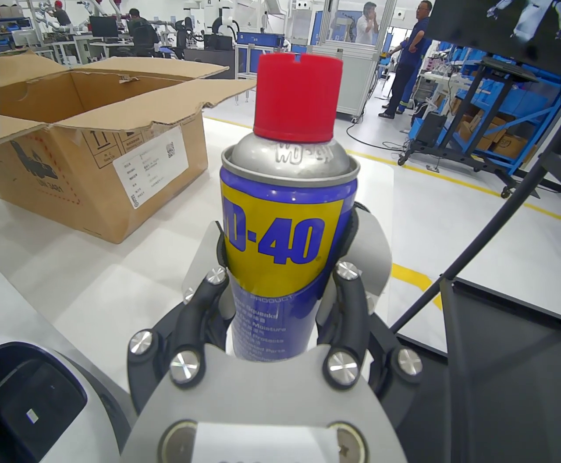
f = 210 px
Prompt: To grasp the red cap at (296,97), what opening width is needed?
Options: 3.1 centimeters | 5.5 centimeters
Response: 3.1 centimeters

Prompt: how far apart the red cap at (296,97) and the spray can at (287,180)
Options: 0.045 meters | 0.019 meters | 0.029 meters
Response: 0.029 meters

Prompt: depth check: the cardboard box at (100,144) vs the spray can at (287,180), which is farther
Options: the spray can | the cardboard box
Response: the cardboard box

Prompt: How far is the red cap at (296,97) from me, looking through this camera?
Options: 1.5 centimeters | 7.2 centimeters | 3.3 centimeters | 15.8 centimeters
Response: 7.2 centimeters

